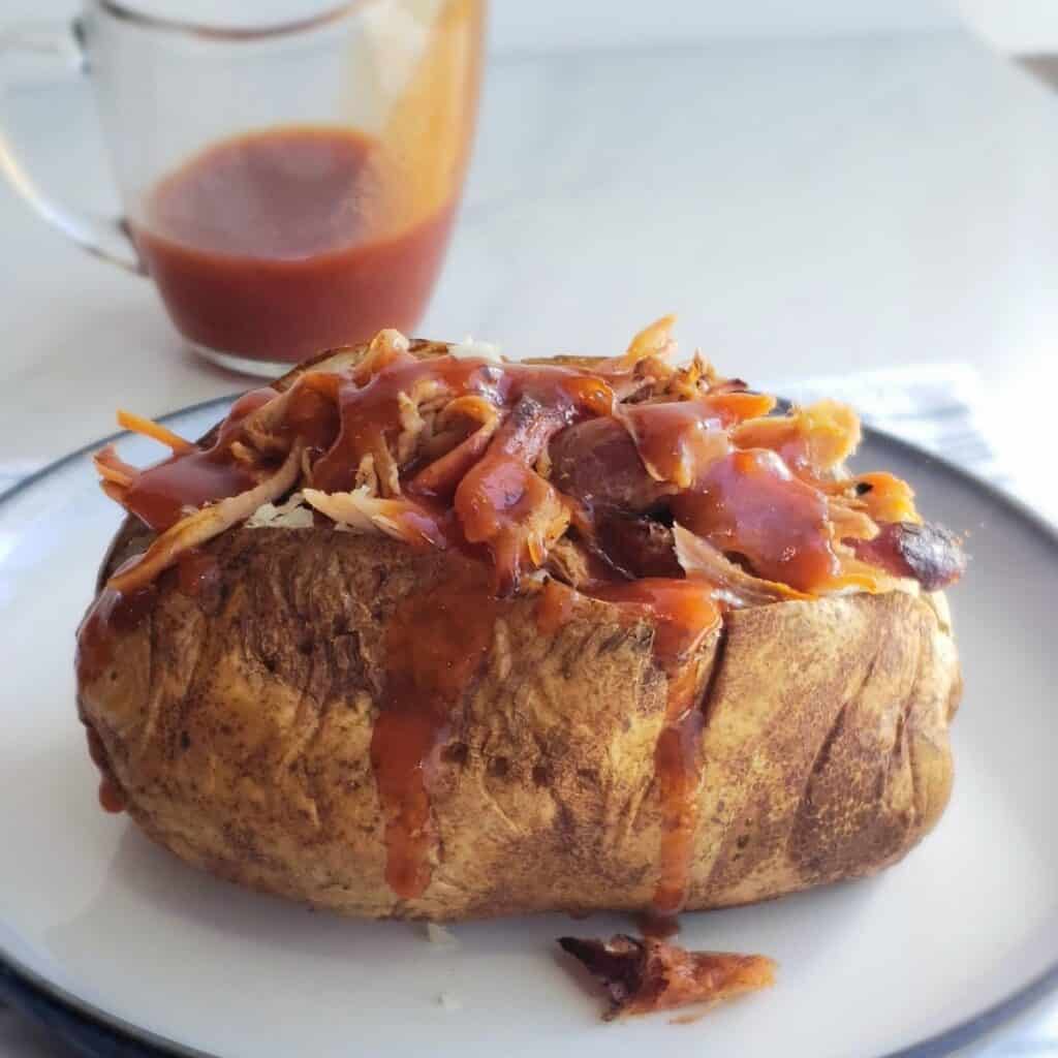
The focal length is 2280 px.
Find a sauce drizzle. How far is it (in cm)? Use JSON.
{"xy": [425, 709], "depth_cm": 32.7}
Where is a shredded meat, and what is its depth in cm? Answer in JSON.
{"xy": [553, 475], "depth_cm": 34.0}
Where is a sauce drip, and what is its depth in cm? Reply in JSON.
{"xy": [681, 718], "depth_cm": 32.8}
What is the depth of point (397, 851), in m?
0.33
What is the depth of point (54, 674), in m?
0.39
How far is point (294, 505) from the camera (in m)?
0.34
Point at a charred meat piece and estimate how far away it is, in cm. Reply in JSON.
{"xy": [666, 973], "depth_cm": 33.0}
